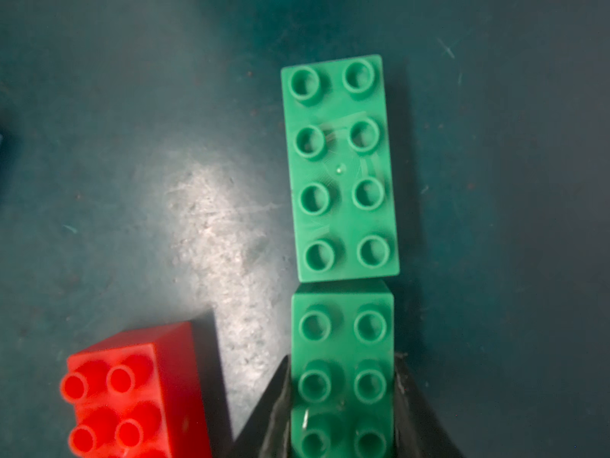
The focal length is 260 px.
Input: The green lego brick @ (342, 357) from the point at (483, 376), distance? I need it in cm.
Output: 6.5 centimeters
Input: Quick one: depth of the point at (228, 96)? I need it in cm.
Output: 11.1 centimeters
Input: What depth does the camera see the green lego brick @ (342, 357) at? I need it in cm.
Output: 7.8 centimeters
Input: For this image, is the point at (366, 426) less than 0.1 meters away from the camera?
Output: yep
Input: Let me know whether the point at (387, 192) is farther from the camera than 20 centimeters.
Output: nope
